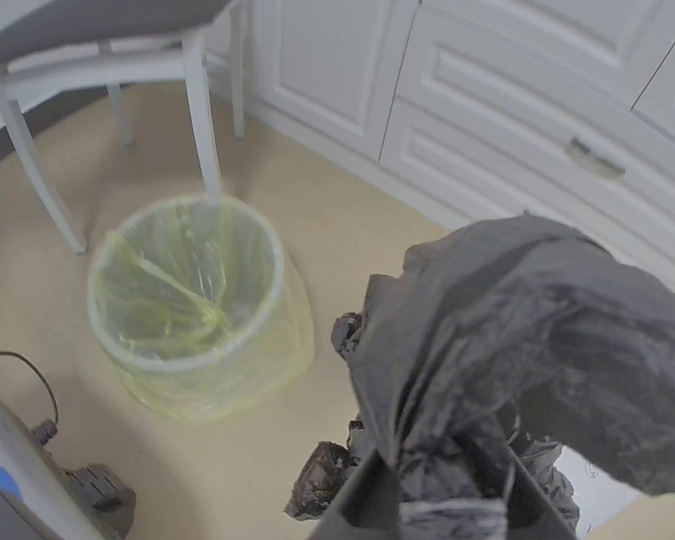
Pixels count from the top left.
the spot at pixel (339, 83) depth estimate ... 66cm
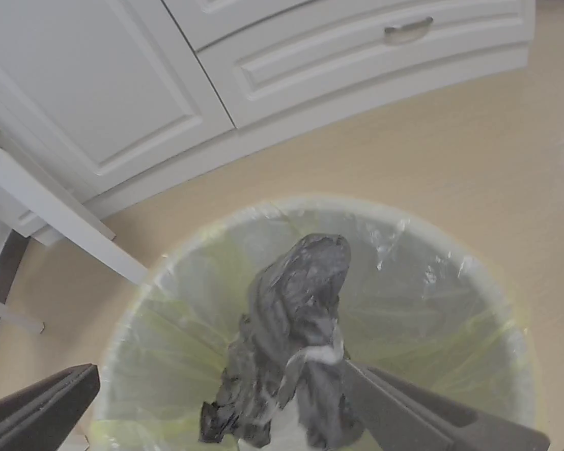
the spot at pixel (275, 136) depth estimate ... 59cm
